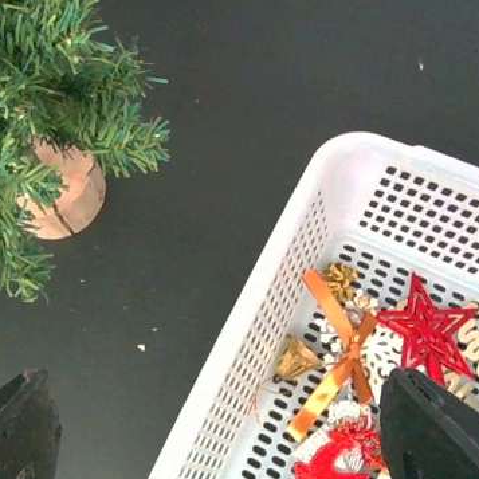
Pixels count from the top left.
Q: If the gripper moved sideways into the red star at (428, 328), which side of the gripper, right or left, would lead into the contact, as the camera sees it?
A: Right
Q: Sweeping the red star away from the gold ornament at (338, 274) means moving it which way in the image, left or right?
A: Right
Q: If I poke the basket at (395, 209) on its left side, will it slide toward the centre of the photo?
A: No
